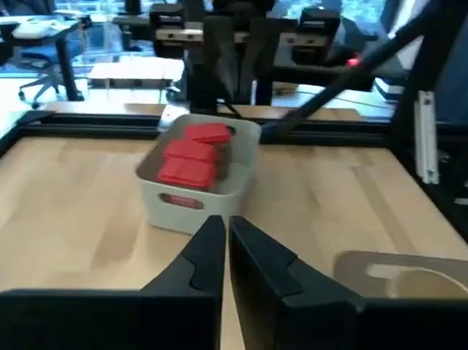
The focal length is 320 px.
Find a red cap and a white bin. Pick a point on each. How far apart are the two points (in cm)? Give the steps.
Red cap: at (210, 132), depth ≈ 47.0 cm
White bin: at (172, 217), depth ≈ 40.4 cm
Gap in the image plane ≈ 12.6 cm
Depth gap = 47.0 − 40.4 = 6.6 cm
Distance = √(gap in the image plane² + depth gap²) = √(12.6² + 6.6²) = 14.2 cm
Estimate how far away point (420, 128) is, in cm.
52.3
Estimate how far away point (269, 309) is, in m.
0.063
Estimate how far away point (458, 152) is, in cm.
58.2
